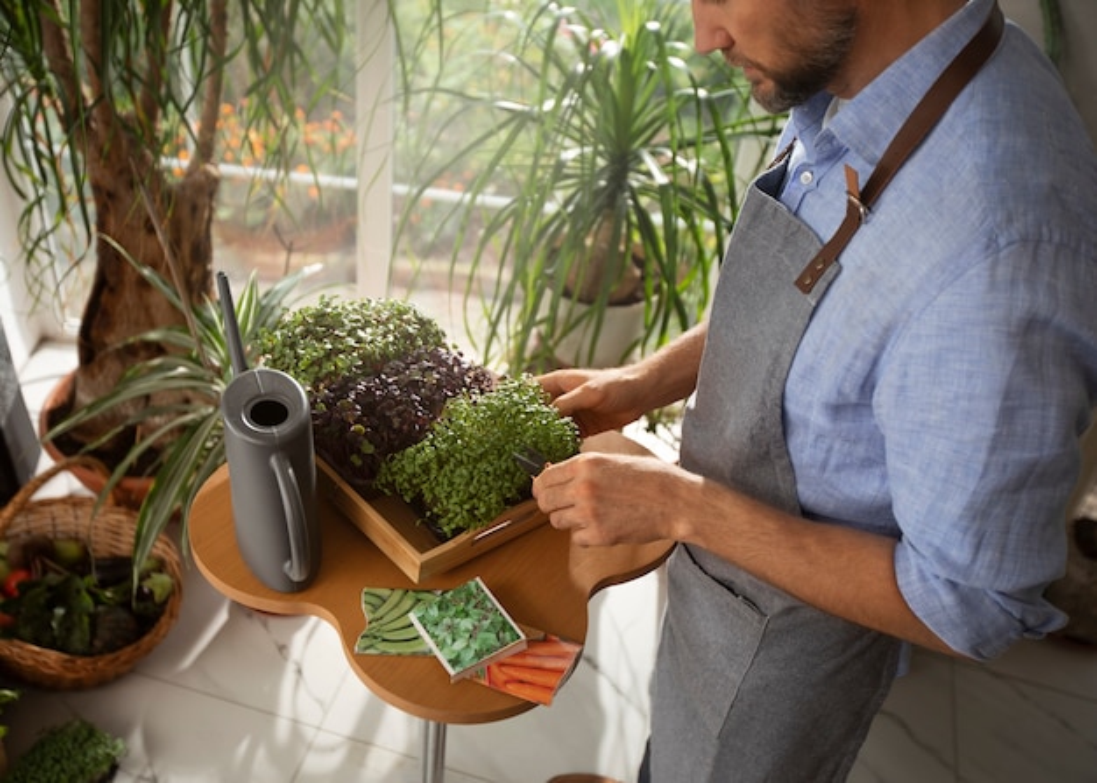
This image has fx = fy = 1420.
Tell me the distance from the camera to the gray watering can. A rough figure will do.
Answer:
roughly 1.3 m
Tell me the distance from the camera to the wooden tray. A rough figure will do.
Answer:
roughly 1.4 m
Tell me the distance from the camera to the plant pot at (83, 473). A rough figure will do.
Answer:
roughly 2.2 m
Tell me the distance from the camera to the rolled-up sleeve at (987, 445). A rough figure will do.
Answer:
roughly 1.1 m
